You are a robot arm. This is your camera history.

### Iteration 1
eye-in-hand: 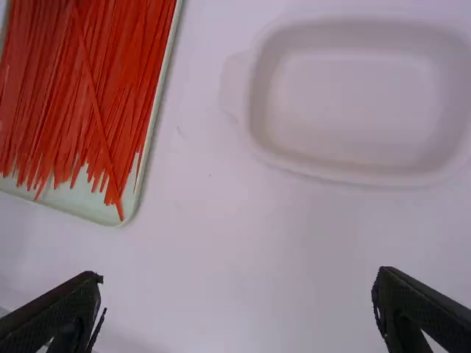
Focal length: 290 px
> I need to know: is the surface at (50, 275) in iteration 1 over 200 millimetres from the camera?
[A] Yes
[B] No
[A]
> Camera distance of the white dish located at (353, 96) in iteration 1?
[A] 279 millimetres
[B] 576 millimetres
[A]

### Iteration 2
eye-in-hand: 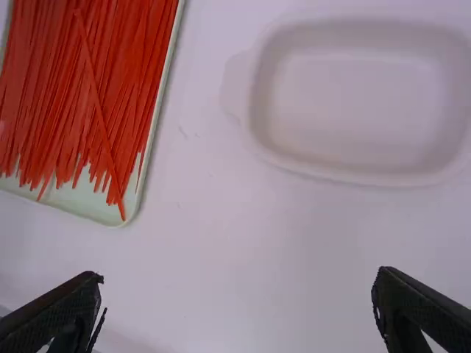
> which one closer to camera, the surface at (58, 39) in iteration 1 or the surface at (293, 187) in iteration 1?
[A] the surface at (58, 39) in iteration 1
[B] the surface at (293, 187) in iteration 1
[B]
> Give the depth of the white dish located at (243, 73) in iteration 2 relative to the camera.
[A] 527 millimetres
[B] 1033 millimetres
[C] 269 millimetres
[C]

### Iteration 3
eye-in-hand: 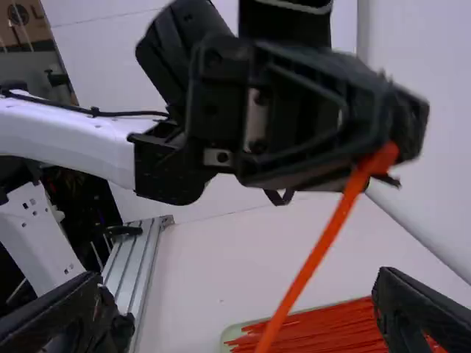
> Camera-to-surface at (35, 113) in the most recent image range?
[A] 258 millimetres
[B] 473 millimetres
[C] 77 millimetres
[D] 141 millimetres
[A]

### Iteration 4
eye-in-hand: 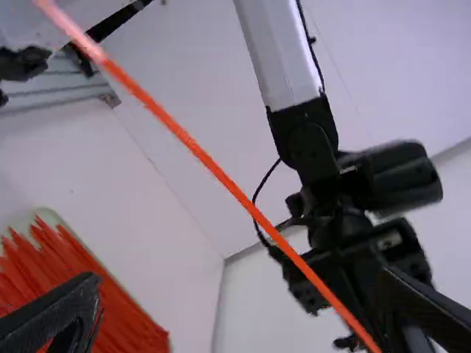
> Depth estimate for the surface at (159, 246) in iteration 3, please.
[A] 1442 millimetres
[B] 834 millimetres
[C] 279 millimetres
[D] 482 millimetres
[B]

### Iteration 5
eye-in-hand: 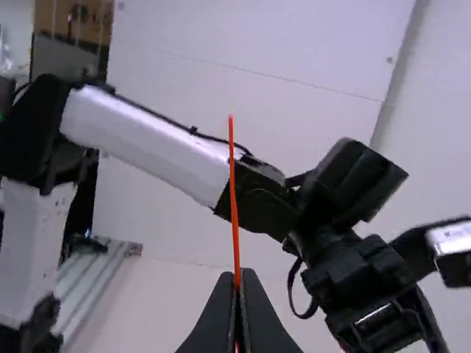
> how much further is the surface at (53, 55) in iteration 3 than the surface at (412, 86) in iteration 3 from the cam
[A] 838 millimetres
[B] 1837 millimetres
[A]
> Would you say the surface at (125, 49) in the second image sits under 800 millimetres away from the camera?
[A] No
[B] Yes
[B]
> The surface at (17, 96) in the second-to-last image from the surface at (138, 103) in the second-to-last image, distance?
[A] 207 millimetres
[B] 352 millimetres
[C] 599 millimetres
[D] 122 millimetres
[B]
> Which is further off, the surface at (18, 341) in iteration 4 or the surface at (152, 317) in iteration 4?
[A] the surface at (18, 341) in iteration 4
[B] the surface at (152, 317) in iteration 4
[B]
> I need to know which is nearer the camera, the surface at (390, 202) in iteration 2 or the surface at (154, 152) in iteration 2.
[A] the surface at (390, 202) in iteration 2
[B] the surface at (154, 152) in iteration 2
[A]
